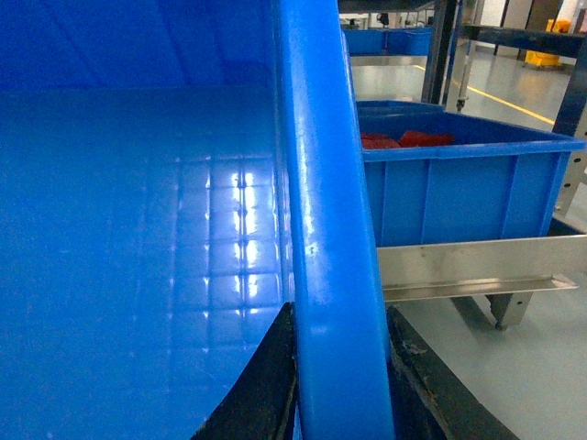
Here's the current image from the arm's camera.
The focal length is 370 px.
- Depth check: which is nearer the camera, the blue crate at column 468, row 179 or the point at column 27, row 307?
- the point at column 27, row 307
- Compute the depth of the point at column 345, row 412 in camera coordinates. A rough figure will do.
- 7 cm
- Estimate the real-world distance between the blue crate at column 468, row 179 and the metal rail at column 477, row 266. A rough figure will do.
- 16 cm
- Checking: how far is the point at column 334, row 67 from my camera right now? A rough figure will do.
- 9 cm
